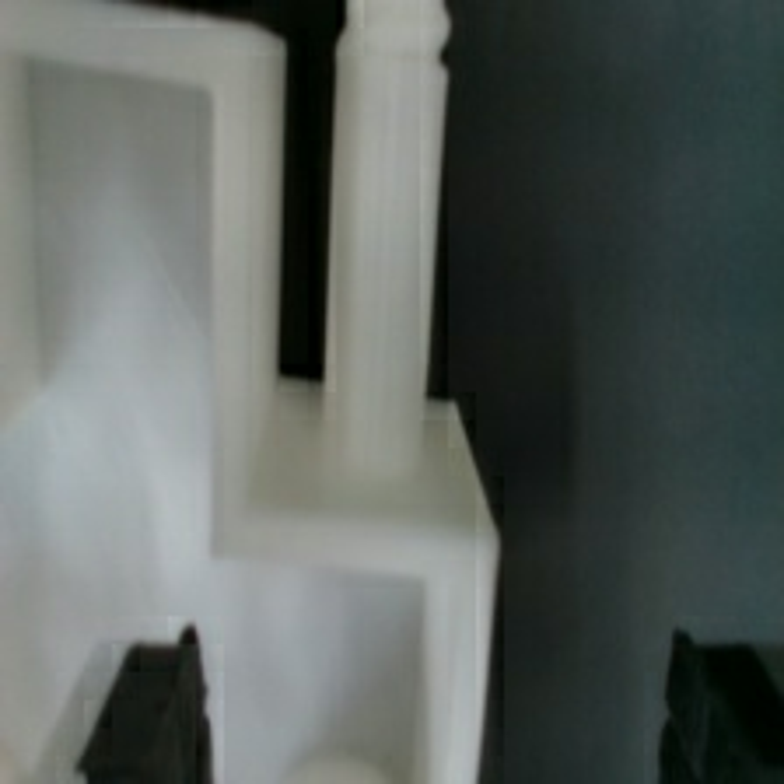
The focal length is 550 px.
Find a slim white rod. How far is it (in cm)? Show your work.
Location: (390, 110)
Edges: (333, 233), (434, 239)
Size in pixels = sqrt((434 - 333)^2 + (239 - 233)^2) = 101 px
True size: about 1.3 cm
Depth = focal length * true size / size in pixels = 550 * 1.3 / 101 = 7.1 cm
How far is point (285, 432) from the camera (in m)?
0.080
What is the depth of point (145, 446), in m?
0.090
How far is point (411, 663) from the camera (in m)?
0.100
